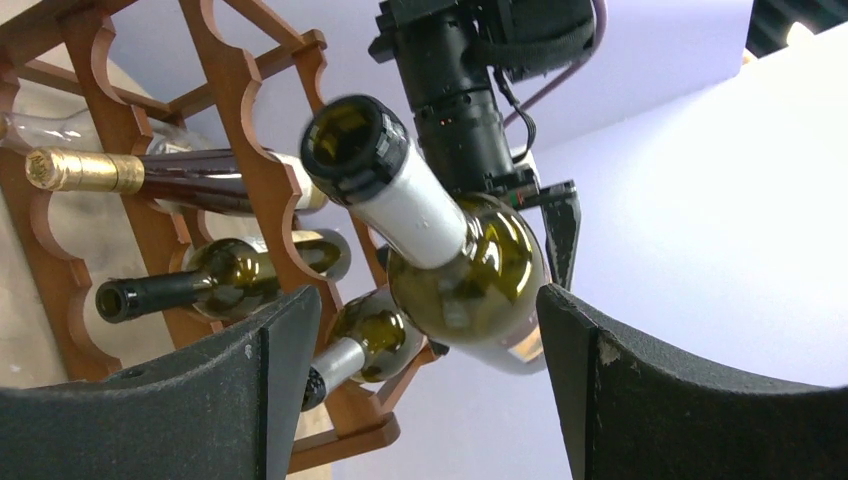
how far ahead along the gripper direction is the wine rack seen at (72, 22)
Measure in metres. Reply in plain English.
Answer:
For the fingertips to be even with the wine rack, the arm must advance 0.285 m.
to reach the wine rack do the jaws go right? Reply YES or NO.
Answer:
NO
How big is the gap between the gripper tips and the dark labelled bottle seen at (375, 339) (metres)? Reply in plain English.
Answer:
The dark labelled bottle seen at (375, 339) lies roughly 0.207 m from the fingertips.
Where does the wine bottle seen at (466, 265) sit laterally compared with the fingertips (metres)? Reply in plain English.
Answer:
The left-right offset of the wine bottle seen at (466, 265) with respect to the end effector is 0.016 m to the right.
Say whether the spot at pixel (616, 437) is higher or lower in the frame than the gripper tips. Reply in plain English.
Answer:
In the frame, the spot at pixel (616, 437) appears lower than the gripper tips.
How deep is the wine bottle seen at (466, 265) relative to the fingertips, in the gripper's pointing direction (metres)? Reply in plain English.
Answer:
Along the tool axis, the wine bottle seen at (466, 265) sits beyond the tool tip by 0.023 m.
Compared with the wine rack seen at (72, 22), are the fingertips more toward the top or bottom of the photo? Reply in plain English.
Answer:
The fingertips are closer to the bottom edge than the wine rack seen at (72, 22).
